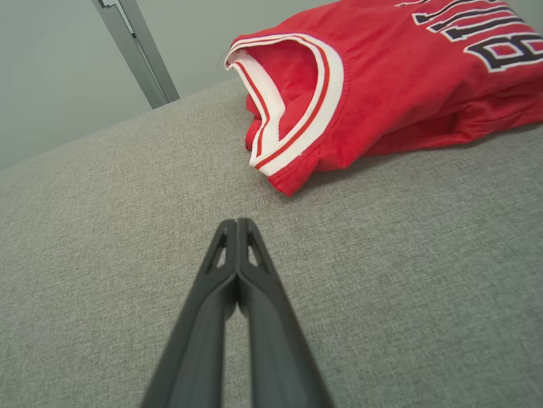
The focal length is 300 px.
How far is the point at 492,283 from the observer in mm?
159

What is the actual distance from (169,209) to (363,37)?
190 mm

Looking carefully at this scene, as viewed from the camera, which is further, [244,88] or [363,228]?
[244,88]

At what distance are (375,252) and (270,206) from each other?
70 millimetres

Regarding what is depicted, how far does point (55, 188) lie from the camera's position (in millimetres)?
288

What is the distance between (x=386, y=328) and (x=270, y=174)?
10.8cm

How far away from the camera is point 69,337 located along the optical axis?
172 mm

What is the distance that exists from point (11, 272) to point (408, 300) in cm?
28.3

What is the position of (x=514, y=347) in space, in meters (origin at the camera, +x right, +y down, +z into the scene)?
(0.104, 0.062, 0.142)

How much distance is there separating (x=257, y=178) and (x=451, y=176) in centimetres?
12.4

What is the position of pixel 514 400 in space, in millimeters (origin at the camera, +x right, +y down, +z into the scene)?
(96, 78, 130)

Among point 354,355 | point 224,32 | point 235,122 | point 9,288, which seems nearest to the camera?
point 354,355

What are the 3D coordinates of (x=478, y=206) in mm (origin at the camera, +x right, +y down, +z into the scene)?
(116, 1, 187)

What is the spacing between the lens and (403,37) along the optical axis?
218 millimetres

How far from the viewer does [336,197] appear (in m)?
0.21

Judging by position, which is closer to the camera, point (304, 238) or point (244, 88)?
point (304, 238)

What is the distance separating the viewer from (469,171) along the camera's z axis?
0.667 ft

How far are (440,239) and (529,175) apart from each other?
0.07 metres

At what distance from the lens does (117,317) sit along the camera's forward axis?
0.577 ft

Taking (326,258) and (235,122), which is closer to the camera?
(326,258)

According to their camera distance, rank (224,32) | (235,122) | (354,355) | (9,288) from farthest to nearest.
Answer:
(224,32) → (235,122) → (9,288) → (354,355)

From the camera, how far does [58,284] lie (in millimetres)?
201

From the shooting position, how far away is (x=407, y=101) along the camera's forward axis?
196mm
